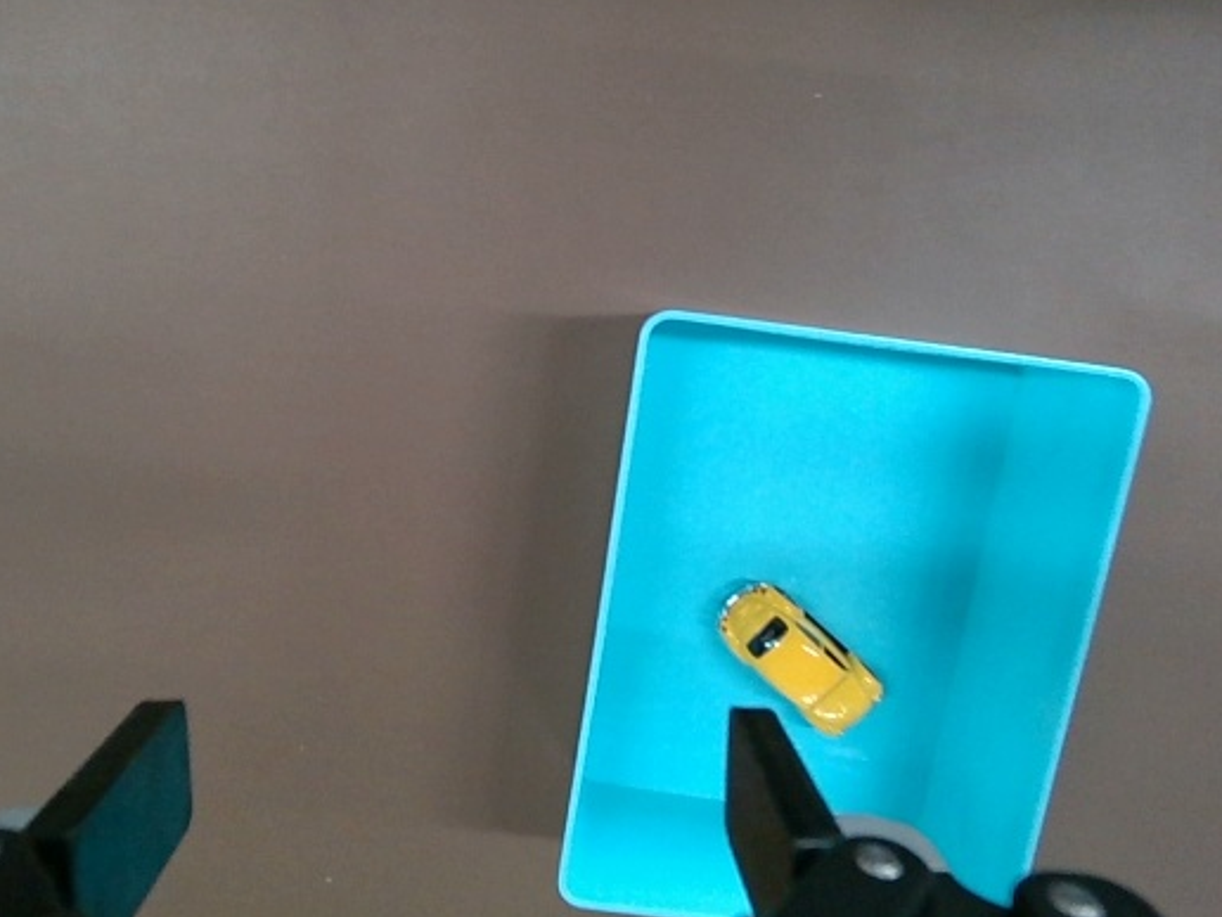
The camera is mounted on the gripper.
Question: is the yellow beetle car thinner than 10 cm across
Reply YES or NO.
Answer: YES

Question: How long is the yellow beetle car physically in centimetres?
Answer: around 10.2 cm

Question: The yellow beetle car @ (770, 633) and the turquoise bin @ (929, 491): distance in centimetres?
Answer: around 12.6 cm

